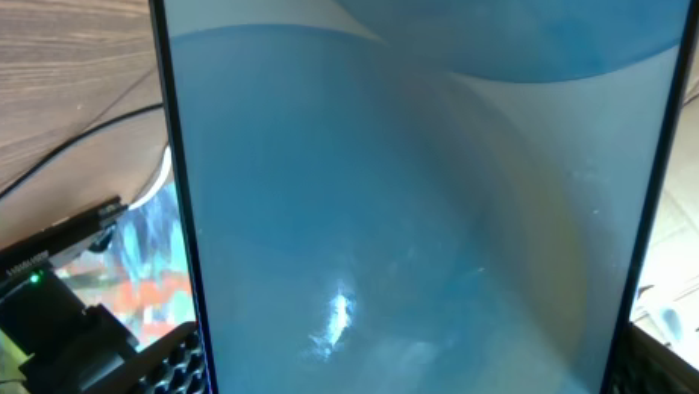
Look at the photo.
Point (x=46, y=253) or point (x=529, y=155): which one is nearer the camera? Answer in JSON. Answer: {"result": "point (x=529, y=155)"}
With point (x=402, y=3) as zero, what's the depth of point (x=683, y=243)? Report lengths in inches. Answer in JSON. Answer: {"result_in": 31.1}
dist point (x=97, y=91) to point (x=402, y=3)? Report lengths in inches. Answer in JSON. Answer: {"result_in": 12.8}
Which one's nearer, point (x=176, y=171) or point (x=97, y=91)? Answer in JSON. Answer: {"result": "point (x=176, y=171)"}
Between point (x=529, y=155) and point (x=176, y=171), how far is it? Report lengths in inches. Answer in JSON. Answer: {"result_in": 2.2}
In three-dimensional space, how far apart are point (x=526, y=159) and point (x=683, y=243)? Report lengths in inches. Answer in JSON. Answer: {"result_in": 38.7}
